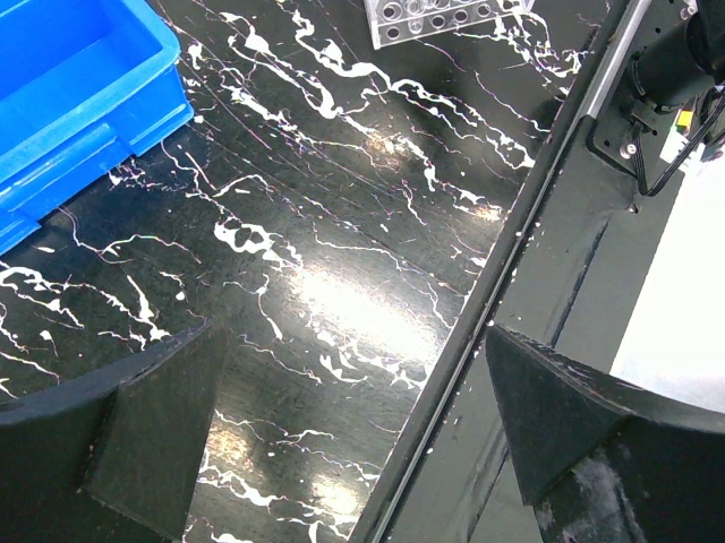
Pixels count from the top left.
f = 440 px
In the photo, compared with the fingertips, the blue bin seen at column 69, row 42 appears higher.
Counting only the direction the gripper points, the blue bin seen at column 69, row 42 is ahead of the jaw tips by 0.240 m.
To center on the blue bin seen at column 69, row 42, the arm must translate left.
